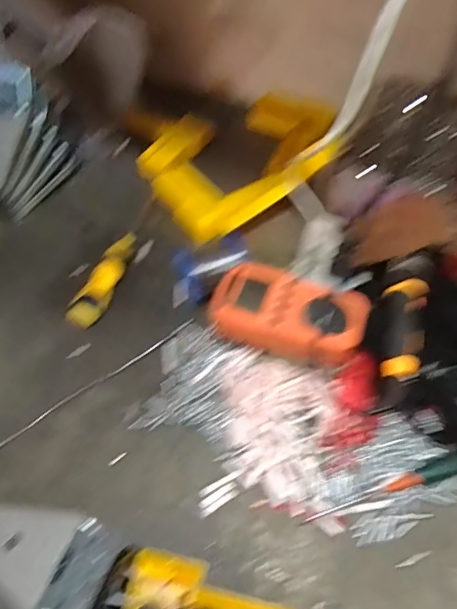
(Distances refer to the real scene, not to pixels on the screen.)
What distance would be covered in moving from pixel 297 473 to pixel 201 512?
0.08m

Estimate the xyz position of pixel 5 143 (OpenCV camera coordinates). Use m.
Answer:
(-0.253, -0.182, 0.492)

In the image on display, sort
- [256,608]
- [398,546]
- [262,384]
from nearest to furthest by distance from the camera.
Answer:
[256,608] → [398,546] → [262,384]

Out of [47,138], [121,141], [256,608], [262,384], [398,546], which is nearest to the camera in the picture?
[256,608]

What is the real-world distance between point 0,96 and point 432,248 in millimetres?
487

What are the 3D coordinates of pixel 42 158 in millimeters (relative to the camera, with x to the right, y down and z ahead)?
(-230, -181, 538)

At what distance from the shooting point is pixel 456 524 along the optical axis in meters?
0.34

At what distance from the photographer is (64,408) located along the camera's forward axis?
397mm

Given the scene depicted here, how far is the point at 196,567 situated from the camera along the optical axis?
30.2cm

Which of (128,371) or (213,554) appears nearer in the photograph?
(213,554)

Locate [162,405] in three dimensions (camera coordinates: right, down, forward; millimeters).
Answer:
(-60, 93, 395)

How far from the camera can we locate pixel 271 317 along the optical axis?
1.254 ft

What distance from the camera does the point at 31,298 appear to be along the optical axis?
1.530 ft

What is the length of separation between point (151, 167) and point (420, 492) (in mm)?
482

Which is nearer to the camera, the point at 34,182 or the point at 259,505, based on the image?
the point at 259,505

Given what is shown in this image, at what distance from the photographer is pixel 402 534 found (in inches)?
13.06

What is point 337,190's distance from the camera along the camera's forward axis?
1.599 ft

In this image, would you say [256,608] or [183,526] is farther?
[183,526]

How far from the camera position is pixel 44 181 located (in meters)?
0.55

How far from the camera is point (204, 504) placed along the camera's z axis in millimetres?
349

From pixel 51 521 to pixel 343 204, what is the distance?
41.5 centimetres

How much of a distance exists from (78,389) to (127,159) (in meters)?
0.36

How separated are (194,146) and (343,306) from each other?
35.4 centimetres
